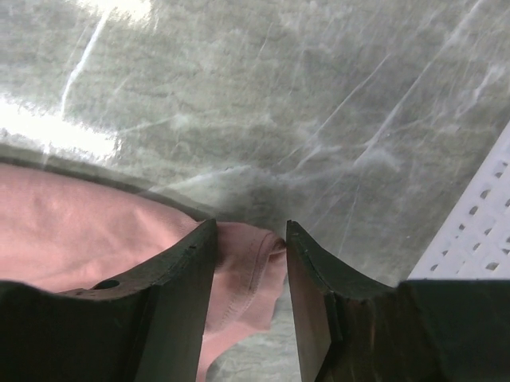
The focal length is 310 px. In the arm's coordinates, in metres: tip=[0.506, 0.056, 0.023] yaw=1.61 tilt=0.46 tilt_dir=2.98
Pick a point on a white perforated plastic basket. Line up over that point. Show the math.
White perforated plastic basket: at (470, 248)
Spot straight below the gripper: (249, 224)
Offset right in the image ≈ 0.106 m
Offset up in the image ≈ -0.010 m
Image right, in the arm's axes = (cos(yaw), sin(yaw)) = (cos(1.61), sin(1.61)) = (-0.039, 0.999)
Image up, in the arm's axes = (-sin(yaw), cos(yaw)) = (-0.999, -0.039)
Move = offset right · image right + offset up · image up = 0.106 · (-0.039, 0.999) + (-0.010) · (-0.999, -0.039) = (0.006, 0.106) m
New position = tip + move = (0.506, 0.056) + (0.006, 0.106) = (0.512, 0.162) m
Length of the move = √(0.006² + 0.106²) = 0.106 m
Lined up already (within 0.02 m)? 0.106 ≥ 0.02, so no
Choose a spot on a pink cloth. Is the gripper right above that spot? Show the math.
Pink cloth: at (73, 234)
Spot straight below the gripper: (249, 224)
Offset right in the image ≈ -0.081 m
Offset up in the image ≈ 0.001 m
Image right, in the arm's axes = (cos(yaw), sin(yaw)) = (cos(1.61), sin(1.61)) = (-0.039, 0.999)
Image up, in the arm's axes = (-sin(yaw), cos(yaw)) = (-0.999, -0.039)
Move = offset right · image right + offset up · image up = -0.081 · (-0.039, 0.999) + 0.001 · (-0.999, -0.039) = (0.002, -0.081) m
New position = tip + move = (0.506, 0.056) + (0.002, -0.081) = (0.508, -0.025) m
Length of the move = √(0.002² + (-0.081)²) = 0.081 m
Lined up (within 0.02 m)? 0.081 ≥ 0.02, so no
